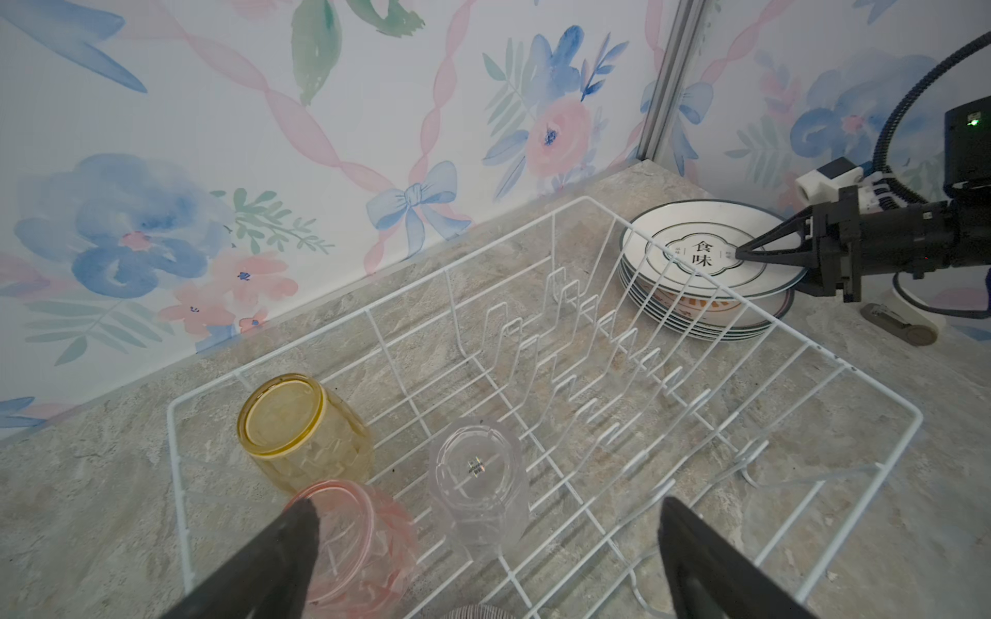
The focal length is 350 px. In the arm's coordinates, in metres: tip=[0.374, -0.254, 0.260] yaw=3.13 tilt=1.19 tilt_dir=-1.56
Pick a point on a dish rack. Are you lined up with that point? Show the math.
Dish rack: pixel (645, 413)
Going straight down, the gripper lands at: (498, 603)
Offset right in the image: about 0.161 m
Offset up in the image: about 0.148 m
Image right, in the arm's axes = (cos(yaw), sin(yaw)) = (cos(3.13), sin(3.13)) = (-1.000, 0.012)
Image up, in the arm's axes = (-sin(yaw), cos(yaw)) = (-0.012, -1.000)
Move = offset right * image right + offset up * image up = 0.161 * (-1.000, 0.012) + 0.148 * (-0.012, -1.000) = (-0.163, -0.146) m
New position = tip + move = (0.374, -0.254) + (-0.163, -0.146) = (0.211, -0.400) m
Distance to move = sqrt((-0.163)^2 + (-0.146)^2) = 0.219 m
Lined up (within 0.02 m)? 0.219 >= 0.02, so no
